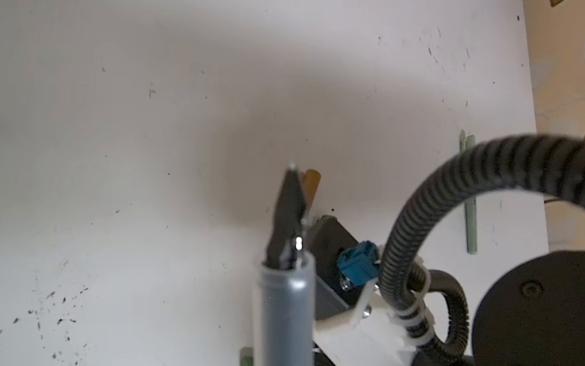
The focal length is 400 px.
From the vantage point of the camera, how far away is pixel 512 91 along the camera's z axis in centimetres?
64.6

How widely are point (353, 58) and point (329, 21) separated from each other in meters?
0.039

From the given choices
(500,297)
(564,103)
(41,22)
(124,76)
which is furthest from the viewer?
(564,103)

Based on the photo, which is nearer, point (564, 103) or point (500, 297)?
point (500, 297)

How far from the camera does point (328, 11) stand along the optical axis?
0.379m

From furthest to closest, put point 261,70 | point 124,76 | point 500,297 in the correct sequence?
point 261,70, point 124,76, point 500,297

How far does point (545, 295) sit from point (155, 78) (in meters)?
0.232

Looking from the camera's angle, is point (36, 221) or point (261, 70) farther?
point (261, 70)

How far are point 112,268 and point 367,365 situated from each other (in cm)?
14.7

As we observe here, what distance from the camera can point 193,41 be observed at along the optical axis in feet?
0.920

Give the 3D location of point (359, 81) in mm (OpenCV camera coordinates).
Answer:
(63, -87, 394)

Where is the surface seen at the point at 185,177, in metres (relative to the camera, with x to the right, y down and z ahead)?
(-0.069, -0.002, 0.259)

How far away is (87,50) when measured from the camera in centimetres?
23.2

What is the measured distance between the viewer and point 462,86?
536 millimetres

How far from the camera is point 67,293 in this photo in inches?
7.97

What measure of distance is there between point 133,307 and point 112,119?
0.336 feet

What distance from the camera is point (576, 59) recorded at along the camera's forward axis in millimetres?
719

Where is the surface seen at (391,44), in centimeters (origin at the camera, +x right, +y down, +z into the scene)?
(10.3, -13.2, 43.9)

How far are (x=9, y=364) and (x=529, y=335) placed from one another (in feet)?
0.723

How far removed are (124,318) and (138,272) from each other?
0.025 metres

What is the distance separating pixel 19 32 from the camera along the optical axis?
212mm

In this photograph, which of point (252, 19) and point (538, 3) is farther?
point (538, 3)

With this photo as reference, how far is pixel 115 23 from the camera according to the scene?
0.809 feet
